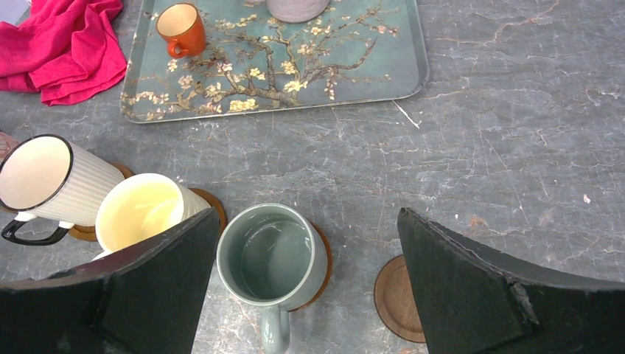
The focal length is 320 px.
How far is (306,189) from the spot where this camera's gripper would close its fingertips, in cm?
25.3

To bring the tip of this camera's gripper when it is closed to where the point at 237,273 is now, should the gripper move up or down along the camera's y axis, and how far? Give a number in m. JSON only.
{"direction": "down", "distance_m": 0.084}

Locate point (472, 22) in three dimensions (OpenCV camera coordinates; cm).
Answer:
(23.5, -22.7, 46.0)

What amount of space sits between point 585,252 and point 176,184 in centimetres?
43.6

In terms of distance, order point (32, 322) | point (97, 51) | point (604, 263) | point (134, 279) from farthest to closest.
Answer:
point (97, 51) > point (604, 263) > point (134, 279) > point (32, 322)

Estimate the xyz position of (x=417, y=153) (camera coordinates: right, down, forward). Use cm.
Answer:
(13.4, -3.1, 40.0)

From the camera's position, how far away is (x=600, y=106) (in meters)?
0.39

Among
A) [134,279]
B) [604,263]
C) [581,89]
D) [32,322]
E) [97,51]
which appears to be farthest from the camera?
[97,51]

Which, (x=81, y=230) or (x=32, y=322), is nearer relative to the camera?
(x=32, y=322)

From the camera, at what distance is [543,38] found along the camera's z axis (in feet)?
1.43

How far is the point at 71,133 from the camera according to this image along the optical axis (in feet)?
1.58

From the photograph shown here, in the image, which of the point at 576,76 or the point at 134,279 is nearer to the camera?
the point at 134,279

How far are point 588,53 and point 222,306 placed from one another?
567 millimetres

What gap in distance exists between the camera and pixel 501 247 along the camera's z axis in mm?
349

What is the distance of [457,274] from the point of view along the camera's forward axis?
0.296 ft

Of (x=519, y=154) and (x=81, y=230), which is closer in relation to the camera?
(x=519, y=154)

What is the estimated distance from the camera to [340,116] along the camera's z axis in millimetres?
433

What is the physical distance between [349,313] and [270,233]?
125 mm

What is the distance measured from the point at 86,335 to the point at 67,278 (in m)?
0.01

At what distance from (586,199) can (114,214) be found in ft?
1.69

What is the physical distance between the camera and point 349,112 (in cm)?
43.3

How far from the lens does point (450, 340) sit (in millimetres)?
95

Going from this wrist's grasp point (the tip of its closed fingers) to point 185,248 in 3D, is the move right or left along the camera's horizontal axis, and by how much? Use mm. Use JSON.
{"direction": "left", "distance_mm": 41}

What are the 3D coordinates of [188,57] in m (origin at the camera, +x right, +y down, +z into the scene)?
(-0.193, -0.189, 0.499)

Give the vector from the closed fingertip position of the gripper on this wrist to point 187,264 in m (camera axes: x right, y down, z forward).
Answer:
(-0.042, 0.013, -0.039)

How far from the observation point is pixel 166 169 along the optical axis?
43.9 cm

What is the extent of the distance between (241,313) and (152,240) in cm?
29.1
